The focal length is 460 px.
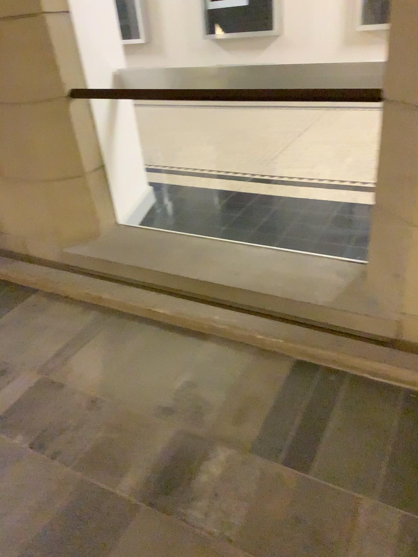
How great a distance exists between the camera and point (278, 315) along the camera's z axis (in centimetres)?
218

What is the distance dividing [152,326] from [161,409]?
531 millimetres

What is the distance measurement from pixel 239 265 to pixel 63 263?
3.62 ft

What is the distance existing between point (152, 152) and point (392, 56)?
3.22 m

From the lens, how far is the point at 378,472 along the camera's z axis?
1457 millimetres

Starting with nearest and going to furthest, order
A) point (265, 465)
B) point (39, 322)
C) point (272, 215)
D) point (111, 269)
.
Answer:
point (265, 465) → point (39, 322) → point (111, 269) → point (272, 215)

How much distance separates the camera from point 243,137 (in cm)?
459

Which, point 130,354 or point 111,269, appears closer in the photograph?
point 130,354

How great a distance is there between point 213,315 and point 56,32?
5.06ft

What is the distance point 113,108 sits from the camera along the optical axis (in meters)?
2.69

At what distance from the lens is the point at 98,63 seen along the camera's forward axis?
251cm

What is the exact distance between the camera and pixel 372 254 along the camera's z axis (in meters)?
1.96

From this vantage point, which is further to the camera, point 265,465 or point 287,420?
point 287,420

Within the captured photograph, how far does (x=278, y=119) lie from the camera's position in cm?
484

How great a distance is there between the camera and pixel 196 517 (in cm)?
138

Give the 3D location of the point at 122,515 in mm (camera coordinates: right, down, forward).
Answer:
(-263, 744, 1416)

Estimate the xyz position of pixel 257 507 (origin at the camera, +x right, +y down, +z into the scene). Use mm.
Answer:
(147, 707, 1396)

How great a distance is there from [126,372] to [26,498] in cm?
60

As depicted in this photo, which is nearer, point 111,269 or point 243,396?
point 243,396

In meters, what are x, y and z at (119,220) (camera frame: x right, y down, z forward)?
(-0.56, -0.33, 2.93)

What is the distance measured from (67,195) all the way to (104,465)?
5.15 feet

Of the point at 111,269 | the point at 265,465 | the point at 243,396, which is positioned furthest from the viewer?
the point at 111,269

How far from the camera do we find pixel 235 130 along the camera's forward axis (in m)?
4.75
